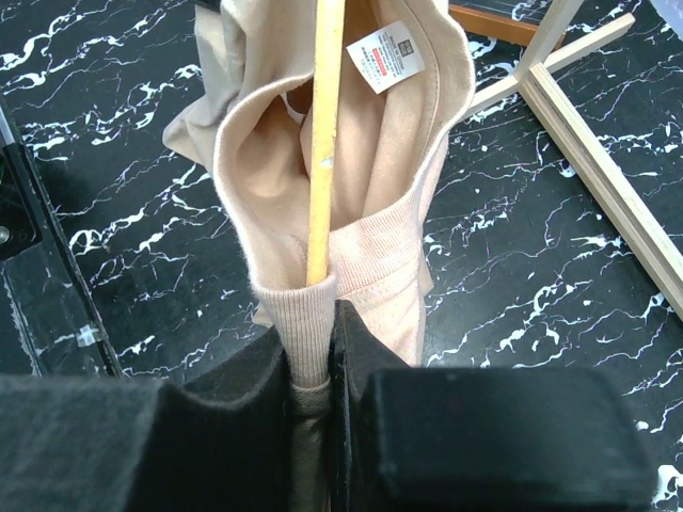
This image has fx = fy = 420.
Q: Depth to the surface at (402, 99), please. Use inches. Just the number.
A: 6.7
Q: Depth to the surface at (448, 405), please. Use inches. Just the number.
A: 1.2
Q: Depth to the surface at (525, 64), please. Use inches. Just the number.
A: 16.4
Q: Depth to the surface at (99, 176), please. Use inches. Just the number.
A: 18.4
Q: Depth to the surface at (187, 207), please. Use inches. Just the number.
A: 17.9
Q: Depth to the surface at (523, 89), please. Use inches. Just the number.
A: 17.4
